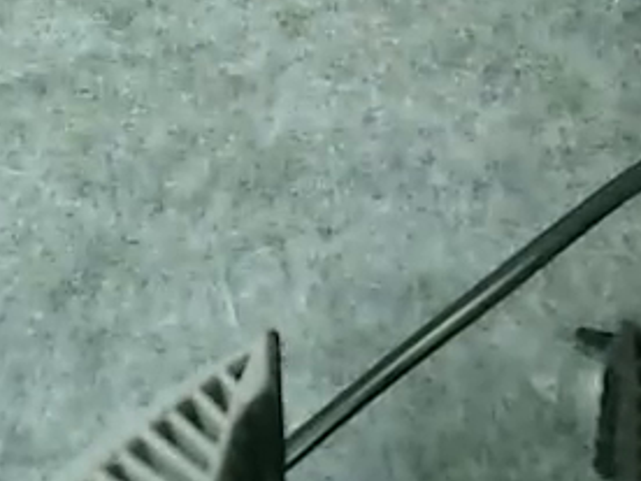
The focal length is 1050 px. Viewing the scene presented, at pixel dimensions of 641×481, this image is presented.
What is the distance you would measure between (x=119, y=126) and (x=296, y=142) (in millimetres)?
34

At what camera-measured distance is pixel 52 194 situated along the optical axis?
0.20m

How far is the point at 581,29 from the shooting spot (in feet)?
0.70

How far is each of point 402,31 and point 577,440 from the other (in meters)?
0.09

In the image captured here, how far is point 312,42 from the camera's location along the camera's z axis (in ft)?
0.70

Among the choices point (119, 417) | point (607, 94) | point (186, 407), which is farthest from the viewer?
point (607, 94)

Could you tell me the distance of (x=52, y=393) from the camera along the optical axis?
0.622ft

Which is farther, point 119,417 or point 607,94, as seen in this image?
point 607,94

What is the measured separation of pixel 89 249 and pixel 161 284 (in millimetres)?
15

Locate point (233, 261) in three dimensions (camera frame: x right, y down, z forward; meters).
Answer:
(-0.016, 0.004, 0.197)

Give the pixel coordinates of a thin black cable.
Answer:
[516,273]

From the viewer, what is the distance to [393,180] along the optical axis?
20.2 centimetres

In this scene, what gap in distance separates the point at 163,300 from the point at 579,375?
7.7cm

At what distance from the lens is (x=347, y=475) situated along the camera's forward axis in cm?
18.4

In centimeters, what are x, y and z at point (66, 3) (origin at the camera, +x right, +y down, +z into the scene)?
(-5.2, -4.8, 21.6)

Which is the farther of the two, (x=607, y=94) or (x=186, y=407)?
(x=607, y=94)

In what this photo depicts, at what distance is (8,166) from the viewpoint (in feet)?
0.67

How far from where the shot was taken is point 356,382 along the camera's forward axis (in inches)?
6.90
